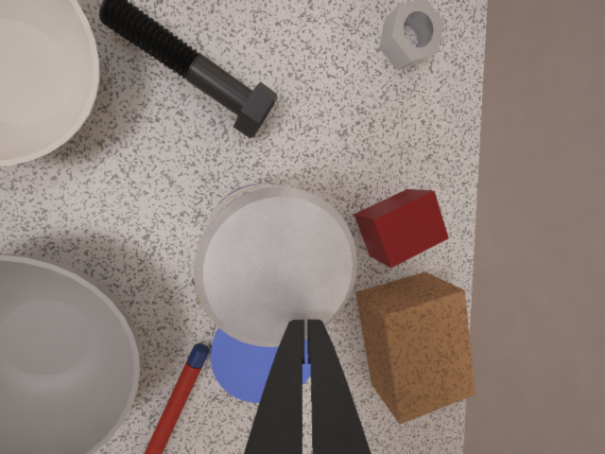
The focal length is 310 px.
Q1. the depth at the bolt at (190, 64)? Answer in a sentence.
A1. Seen from the camera, the bolt at (190, 64) lies at a depth of 0.19 m.

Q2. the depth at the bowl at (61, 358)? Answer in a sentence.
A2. Seen from the camera, the bowl at (61, 358) lies at a depth of 0.22 m.

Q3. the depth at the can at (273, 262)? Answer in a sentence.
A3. Seen from the camera, the can at (273, 262) lies at a depth of 0.14 m.

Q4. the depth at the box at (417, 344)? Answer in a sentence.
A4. Seen from the camera, the box at (417, 344) lies at a depth of 0.23 m.

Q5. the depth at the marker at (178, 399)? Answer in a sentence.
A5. Seen from the camera, the marker at (178, 399) lies at a depth of 0.23 m.

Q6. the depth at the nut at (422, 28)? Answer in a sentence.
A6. Seen from the camera, the nut at (422, 28) lies at a depth of 0.24 m.

